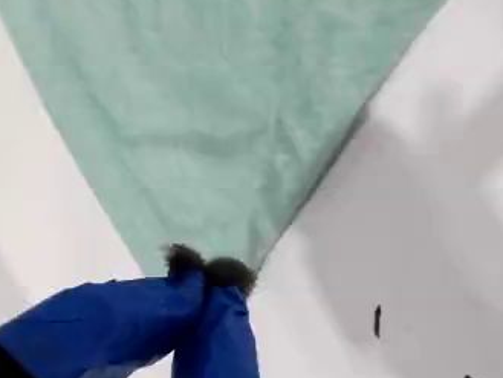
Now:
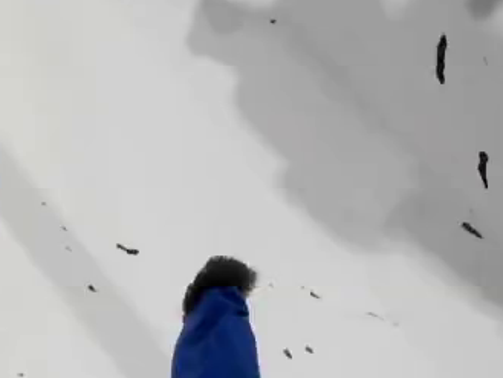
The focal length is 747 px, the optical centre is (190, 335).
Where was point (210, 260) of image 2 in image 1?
out of view
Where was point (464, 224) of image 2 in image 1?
out of view
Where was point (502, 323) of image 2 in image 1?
out of view
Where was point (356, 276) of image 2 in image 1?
out of view
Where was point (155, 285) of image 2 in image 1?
out of view
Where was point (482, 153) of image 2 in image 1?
out of view
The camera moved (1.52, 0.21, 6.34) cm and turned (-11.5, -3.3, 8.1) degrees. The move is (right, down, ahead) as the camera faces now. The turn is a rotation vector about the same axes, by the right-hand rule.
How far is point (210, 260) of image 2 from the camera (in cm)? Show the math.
Same point in image 1: out of view, so can't triangulate
Depth ~ 24.9 cm
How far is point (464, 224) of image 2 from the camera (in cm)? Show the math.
Same point in image 1: out of view, so can't triangulate
Depth ~ 19.4 cm
